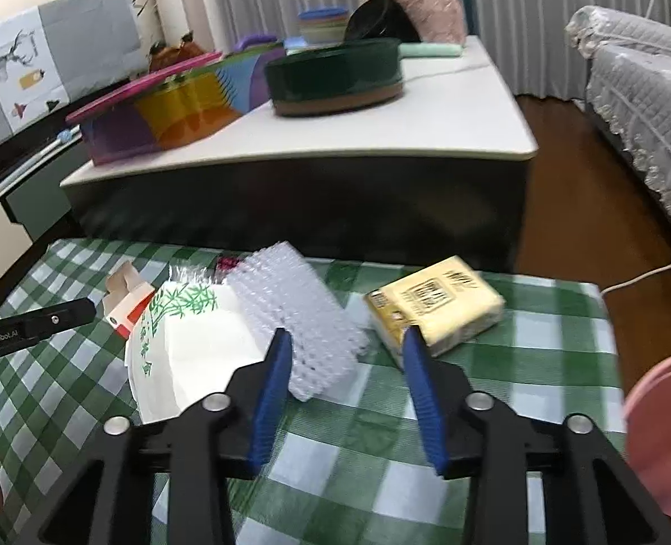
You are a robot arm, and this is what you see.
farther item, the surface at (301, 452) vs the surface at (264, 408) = The surface at (301, 452)
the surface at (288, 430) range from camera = 184 millimeters
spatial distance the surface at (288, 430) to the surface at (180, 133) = 292 millimeters
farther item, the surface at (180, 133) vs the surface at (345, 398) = The surface at (180, 133)
